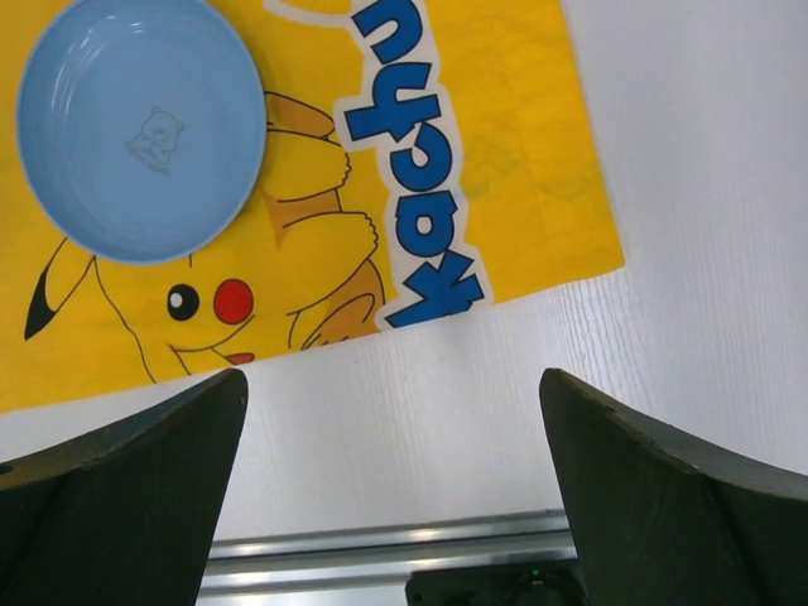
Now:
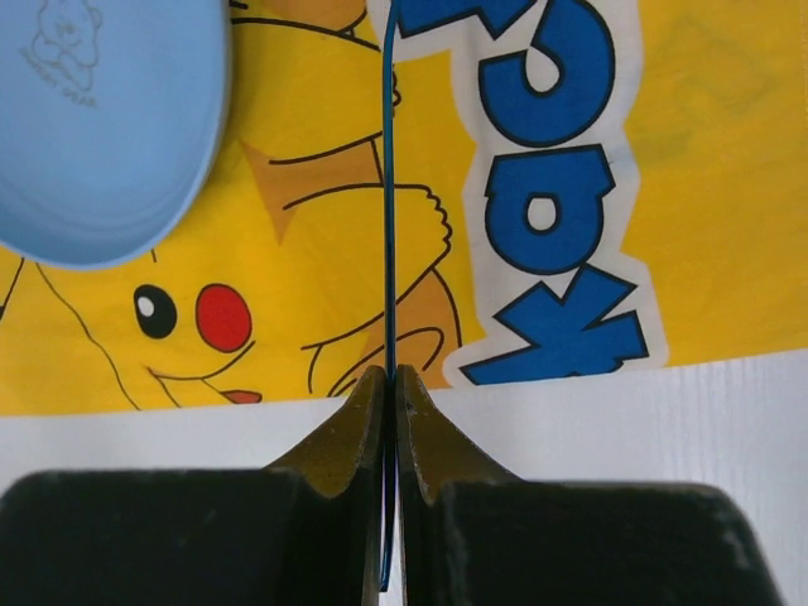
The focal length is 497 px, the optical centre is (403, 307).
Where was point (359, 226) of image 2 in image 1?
[326, 236]
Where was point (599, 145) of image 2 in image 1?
[448, 190]
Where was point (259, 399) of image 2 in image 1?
[252, 358]
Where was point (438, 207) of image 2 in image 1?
[371, 224]
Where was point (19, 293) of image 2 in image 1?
[74, 299]
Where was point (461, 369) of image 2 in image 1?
[385, 318]
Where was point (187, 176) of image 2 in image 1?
[226, 208]
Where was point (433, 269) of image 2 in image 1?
[368, 259]
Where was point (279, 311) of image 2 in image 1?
[273, 292]
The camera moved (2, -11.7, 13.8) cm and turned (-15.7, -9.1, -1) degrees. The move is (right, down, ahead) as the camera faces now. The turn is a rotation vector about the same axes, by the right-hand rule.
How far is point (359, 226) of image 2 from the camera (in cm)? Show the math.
Match in image 1: (326, 236)
Lens distortion: small
Without the rotation = (326, 236) rotated by (15.7, 9.1, 1) degrees = (406, 88)
Shift in y = 88 - 226 = -138 px
Pixels from centre = 88 - 307 = -219 px
Depth = (focal length × move down - pixels from centre × move ahead) / shift = (497 × (-11.7) - (-219) × 13.8) / (-138) = (-5814.9 - (-3022.2)) / (-138) = -2792.7 / (-138) = 20.2 cm
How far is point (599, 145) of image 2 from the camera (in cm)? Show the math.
Match in image 1: (448, 190)
Lens distortion: small
Without the rotation = (448, 190) rotated by (15.7, 9.1, 1) degrees = (544, 27)
Shift in y = 27 - 145 = -118 px
Pixels from centre = 27 - 307 = -280 px
Depth = (focal length × move down - pixels from centre × move ahead) / shift = (497 × (-11.7) - (-280) × 13.8) / (-118) = (-5814.9 - (-3864)) / (-118) = -1950.9 / (-118) = 16.5 cm
